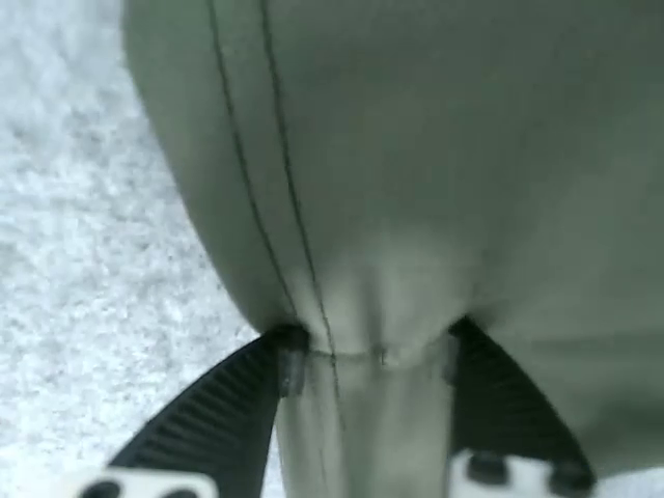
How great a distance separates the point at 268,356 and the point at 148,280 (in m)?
0.033

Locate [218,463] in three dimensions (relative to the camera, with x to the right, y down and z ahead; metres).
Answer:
(-0.020, 0.038, 0.084)

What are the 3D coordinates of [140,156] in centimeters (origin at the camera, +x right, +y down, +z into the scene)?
(-3.5, -1.8, 8.8)

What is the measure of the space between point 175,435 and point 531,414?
0.219 ft

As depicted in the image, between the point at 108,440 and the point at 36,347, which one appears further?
the point at 108,440

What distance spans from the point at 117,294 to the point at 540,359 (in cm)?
11.4

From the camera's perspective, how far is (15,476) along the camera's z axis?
14.8 cm

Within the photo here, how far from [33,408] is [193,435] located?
0.070 meters

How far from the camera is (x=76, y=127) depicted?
0.272 ft

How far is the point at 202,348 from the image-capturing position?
4.80 inches

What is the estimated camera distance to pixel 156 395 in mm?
131

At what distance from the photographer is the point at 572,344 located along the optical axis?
0.437ft

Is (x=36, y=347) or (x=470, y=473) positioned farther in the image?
(x=36, y=347)

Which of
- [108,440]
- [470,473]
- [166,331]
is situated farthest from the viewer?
[108,440]

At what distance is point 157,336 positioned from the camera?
11.8 centimetres

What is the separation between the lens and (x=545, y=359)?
13.5 cm

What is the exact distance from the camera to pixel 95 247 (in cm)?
10.0

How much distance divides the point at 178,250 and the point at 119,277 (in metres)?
0.016

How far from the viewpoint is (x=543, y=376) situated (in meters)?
0.137

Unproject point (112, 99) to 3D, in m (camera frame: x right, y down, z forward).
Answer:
(-0.037, -0.026, 0.081)

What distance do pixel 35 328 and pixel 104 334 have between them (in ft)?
0.050

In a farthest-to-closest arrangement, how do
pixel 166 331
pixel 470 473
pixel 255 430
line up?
pixel 166 331, pixel 255 430, pixel 470 473

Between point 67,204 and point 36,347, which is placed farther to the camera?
point 36,347
